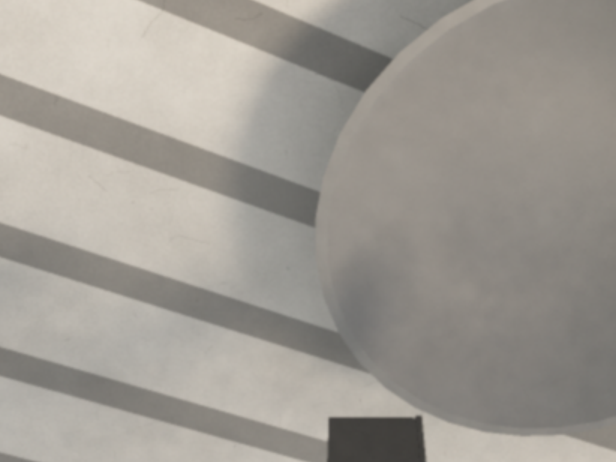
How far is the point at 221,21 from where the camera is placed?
0.675 feet

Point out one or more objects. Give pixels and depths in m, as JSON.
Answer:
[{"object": "bowl", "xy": [576, 198], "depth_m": 0.225}]

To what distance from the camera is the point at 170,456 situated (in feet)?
0.891

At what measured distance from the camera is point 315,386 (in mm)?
259

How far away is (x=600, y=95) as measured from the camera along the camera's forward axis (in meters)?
0.211

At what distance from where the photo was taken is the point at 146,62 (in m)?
0.210

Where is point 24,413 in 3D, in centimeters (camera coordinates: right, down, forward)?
(-9.3, 6.0, 26.2)

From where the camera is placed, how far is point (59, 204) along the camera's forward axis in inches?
9.00

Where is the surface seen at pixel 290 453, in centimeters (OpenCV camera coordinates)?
(-0.6, 7.8, 27.2)

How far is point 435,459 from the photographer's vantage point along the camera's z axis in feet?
0.900

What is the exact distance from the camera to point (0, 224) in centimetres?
23.1
